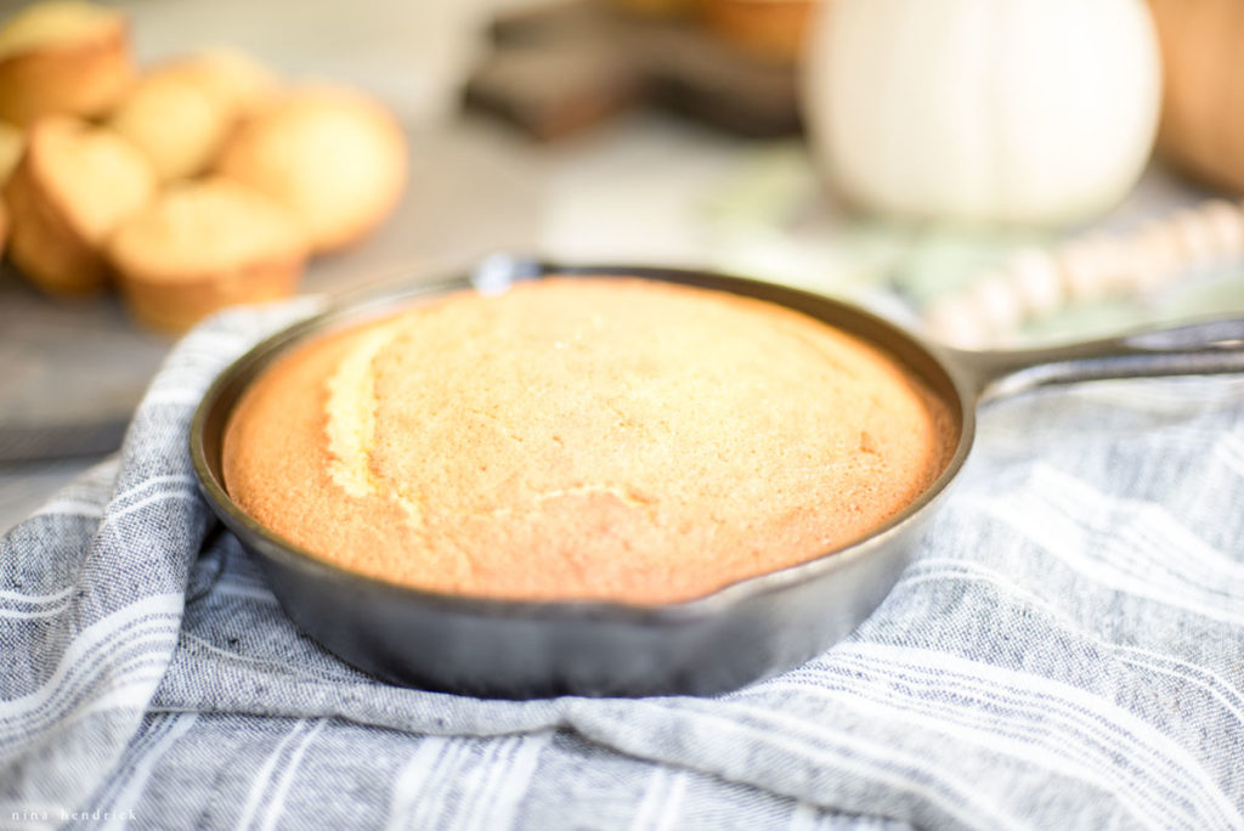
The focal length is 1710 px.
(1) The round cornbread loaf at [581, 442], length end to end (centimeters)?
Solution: 21.0cm
